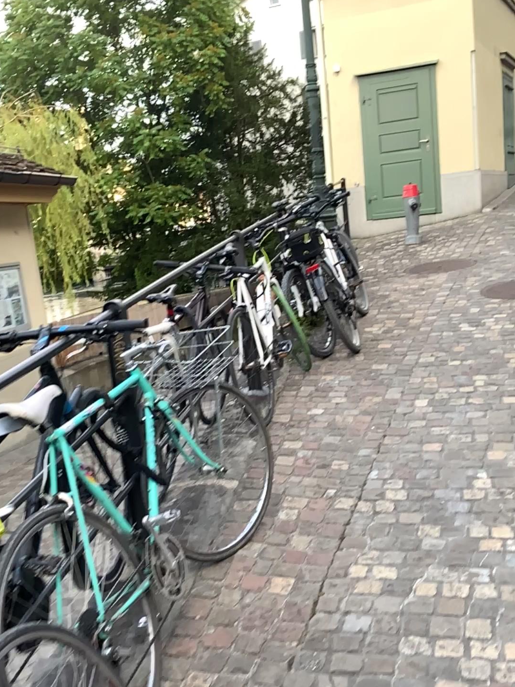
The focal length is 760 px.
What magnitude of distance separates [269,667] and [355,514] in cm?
99

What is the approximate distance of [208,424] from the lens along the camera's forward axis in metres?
3.10

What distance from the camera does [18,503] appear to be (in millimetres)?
1918

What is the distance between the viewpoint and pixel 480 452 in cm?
356

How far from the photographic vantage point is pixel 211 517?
3142 millimetres

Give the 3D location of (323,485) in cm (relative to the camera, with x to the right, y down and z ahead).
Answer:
(29, 64, 342)

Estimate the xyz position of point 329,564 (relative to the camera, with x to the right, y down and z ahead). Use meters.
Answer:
(0.26, 0.81, 2.77)

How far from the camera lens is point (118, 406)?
2555 millimetres

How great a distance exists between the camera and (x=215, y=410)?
119 inches

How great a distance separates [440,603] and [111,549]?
1.08m

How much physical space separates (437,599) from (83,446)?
124cm

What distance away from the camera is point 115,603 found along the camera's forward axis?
6.80 ft

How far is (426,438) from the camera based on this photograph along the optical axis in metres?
3.80

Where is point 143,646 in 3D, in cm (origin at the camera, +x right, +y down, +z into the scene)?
(-35, 93, 230)

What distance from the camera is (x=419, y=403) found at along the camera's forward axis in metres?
4.29
